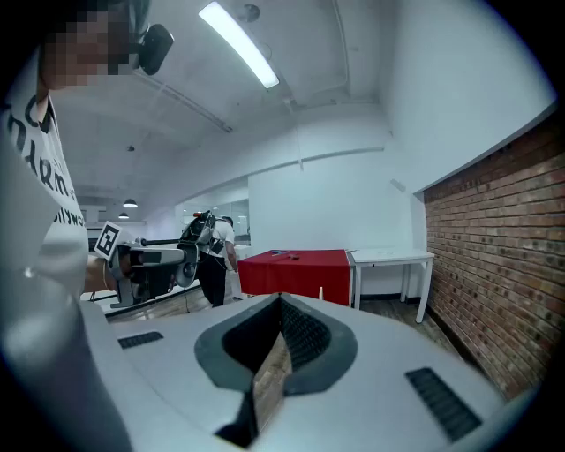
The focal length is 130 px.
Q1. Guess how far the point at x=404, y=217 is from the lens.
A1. 54.8 inches

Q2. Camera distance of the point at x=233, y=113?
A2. 80.9 inches

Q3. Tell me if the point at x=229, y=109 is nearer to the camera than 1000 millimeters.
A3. no

